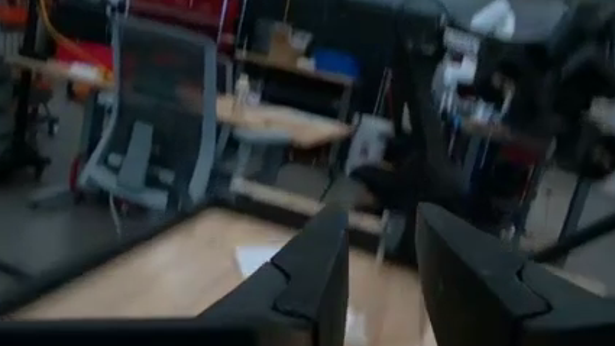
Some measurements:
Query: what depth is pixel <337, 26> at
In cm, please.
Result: 452.4 cm
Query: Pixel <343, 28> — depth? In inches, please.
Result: 178.0 in
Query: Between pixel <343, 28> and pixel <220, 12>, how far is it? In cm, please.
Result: 121.6 cm
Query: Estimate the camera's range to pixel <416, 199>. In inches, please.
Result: 29.7 in
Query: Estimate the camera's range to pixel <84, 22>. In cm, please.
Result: 300.6 cm
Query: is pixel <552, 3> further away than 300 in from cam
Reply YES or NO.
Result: NO
